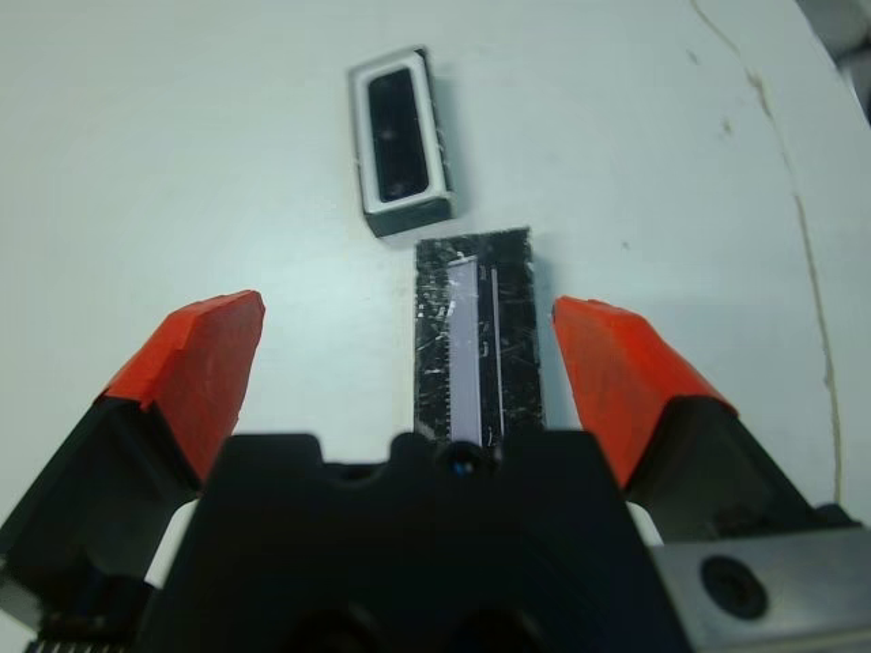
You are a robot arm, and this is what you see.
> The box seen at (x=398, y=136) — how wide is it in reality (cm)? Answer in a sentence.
The box seen at (x=398, y=136) is roughly 4.9 cm across.
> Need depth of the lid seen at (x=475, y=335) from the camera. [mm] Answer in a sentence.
The lid seen at (x=475, y=335) has a depth from the camera of 181 mm.
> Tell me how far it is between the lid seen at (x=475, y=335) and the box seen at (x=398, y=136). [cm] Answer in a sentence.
Going straight from the lid seen at (x=475, y=335) to the box seen at (x=398, y=136) covers 11.9 cm.
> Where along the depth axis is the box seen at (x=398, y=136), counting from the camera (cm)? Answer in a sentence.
Along the camera's viewing axis, the box seen at (x=398, y=136) is 21.9 cm out.
